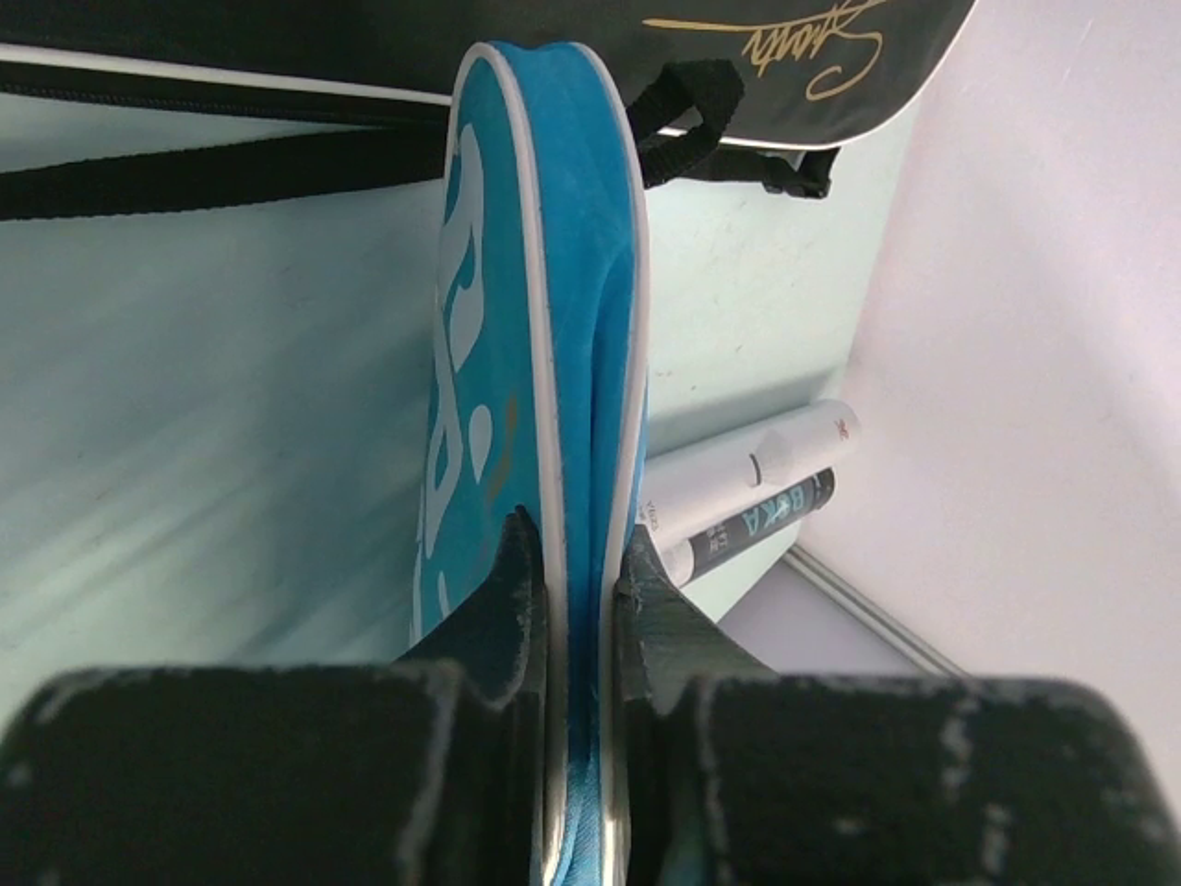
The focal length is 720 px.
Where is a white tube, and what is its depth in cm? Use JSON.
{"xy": [707, 480], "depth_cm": 53.0}
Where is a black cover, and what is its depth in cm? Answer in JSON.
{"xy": [831, 69], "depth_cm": 37.3}
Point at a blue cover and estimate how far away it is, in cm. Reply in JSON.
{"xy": [536, 419], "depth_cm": 11.5}
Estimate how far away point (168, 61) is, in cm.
17.6
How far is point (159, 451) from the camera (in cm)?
25.6
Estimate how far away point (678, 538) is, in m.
0.521
